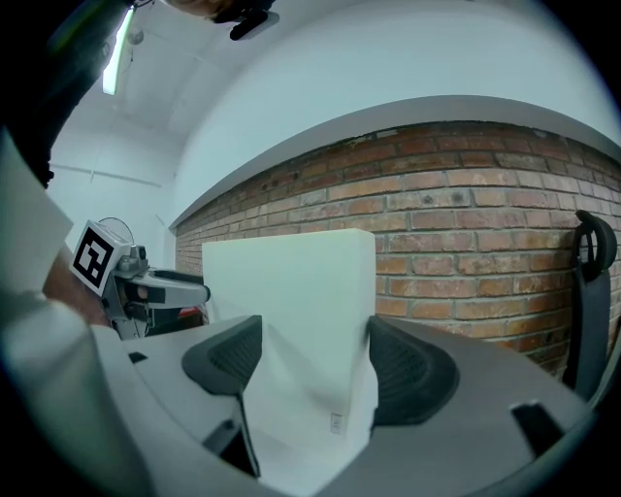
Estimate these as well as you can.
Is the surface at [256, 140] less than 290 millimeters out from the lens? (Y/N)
N

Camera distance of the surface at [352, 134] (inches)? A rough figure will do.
Approximately 15 inches

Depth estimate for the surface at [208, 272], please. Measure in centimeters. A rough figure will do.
Approximately 14 centimeters

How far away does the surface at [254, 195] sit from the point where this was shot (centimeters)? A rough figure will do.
Approximately 71 centimeters

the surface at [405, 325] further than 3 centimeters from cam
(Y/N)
Y

